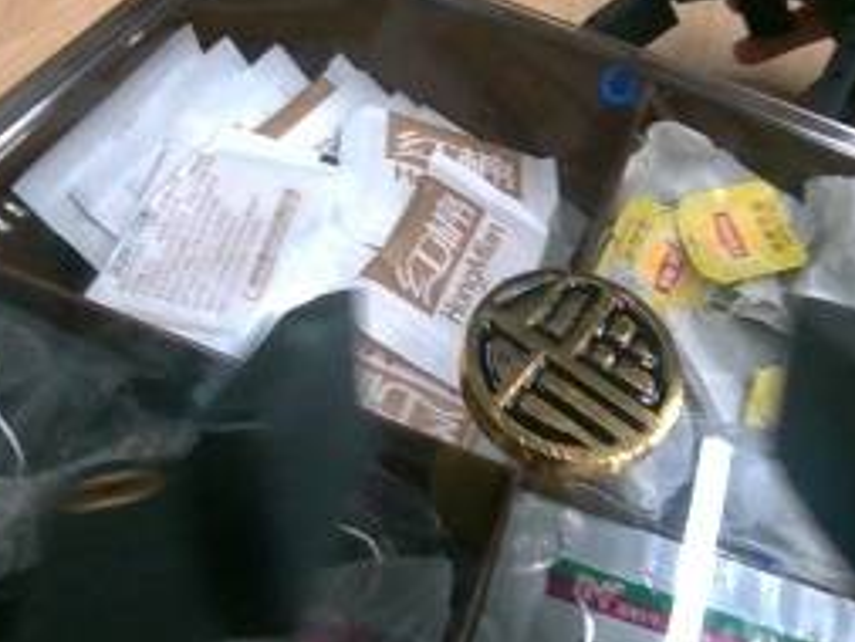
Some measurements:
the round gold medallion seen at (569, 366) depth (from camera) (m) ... 0.105
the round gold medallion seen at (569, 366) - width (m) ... 0.032
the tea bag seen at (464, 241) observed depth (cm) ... 19.2
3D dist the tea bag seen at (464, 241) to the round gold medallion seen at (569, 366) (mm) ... 93
